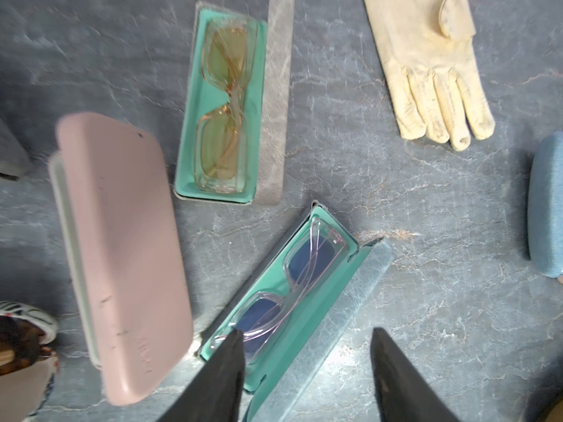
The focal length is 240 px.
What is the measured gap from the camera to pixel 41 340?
18.8 centimetres

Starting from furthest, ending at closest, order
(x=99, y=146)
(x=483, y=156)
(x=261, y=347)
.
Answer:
(x=483, y=156), (x=261, y=347), (x=99, y=146)

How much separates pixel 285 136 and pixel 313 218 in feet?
0.299

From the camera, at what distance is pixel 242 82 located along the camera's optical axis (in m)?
0.203

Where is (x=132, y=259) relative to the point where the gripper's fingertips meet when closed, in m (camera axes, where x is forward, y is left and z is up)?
(0.058, 0.099, 0.021)

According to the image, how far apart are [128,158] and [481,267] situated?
0.377 meters

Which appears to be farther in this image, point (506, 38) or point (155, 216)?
point (506, 38)

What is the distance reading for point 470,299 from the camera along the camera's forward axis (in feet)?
0.885

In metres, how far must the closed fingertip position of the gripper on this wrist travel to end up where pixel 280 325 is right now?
0.147

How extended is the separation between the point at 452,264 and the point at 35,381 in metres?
0.388

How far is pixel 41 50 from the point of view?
0.683 ft

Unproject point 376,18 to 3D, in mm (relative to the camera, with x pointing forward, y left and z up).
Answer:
(250, -105, 199)

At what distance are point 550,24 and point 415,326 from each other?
0.439 meters

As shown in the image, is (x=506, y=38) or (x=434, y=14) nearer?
(x=434, y=14)

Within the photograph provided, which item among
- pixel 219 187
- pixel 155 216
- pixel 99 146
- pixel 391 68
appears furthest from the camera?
pixel 391 68

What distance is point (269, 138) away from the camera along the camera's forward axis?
0.153 m

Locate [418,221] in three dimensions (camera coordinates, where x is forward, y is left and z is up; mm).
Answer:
(260, -159, -11)

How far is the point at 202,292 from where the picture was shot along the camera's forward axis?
225 millimetres

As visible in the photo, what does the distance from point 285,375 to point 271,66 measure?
0.188 metres

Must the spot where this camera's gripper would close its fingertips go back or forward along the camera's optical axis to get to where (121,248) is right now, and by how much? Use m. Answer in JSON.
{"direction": "forward", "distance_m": 0.053}

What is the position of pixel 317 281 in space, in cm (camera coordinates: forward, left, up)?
(22.9, -3.6, -6.4)

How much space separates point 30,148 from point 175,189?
11.6 centimetres

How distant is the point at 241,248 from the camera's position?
9.08 inches

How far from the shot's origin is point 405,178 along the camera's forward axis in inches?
10.17

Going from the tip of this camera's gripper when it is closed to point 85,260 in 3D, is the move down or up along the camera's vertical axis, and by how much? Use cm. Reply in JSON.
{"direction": "up", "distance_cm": 2.4}

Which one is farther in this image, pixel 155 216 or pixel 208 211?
pixel 208 211

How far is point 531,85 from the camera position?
0.292 meters
